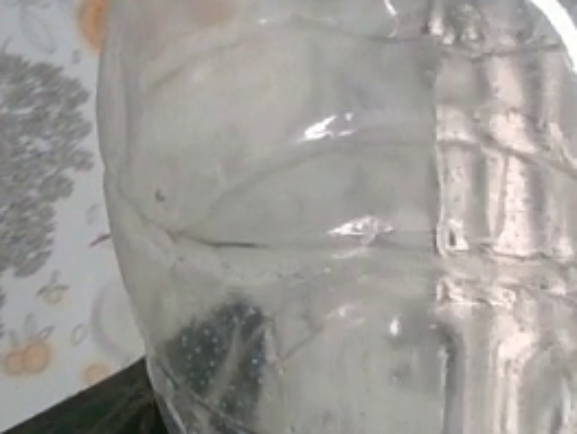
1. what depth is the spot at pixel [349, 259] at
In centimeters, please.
~6.8cm.
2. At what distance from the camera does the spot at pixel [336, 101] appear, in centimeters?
~6.8cm.
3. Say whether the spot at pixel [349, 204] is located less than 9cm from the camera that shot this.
Yes.
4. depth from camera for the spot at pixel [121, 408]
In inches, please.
~4.0in.
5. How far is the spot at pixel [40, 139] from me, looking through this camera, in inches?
~14.4in.
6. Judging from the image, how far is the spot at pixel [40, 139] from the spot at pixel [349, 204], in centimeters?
~31.6cm.
